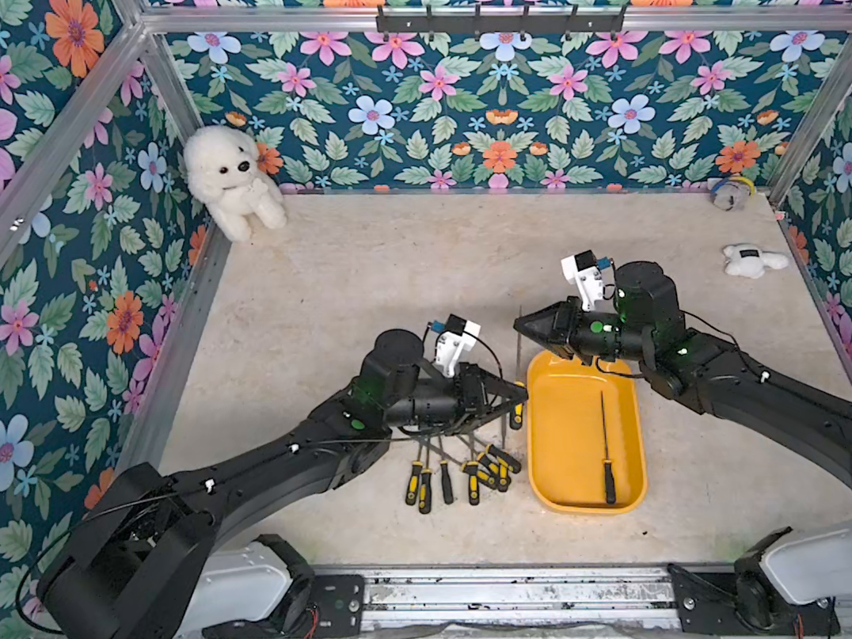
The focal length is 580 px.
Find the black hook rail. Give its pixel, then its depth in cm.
(573, 24), 93.4 cm
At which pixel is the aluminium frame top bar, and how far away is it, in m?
(146, 20), 0.944 m
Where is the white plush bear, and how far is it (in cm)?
(220, 163), 103.5 cm
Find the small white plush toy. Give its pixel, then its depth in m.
(739, 260), 1.083 m
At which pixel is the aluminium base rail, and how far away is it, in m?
(614, 629), 0.738 m
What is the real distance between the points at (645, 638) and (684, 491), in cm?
20.4
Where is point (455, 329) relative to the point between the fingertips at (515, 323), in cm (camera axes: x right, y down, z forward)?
-8.3, 0.1, -4.6
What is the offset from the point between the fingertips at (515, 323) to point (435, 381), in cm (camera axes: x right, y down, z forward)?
-10.3, 4.5, -15.3
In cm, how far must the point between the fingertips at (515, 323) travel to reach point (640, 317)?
19.5
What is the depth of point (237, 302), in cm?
106.0
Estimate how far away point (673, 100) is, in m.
1.103
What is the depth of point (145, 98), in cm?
101.1
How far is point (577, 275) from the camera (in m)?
0.789
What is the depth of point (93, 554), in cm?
43.2
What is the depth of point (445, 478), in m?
0.853
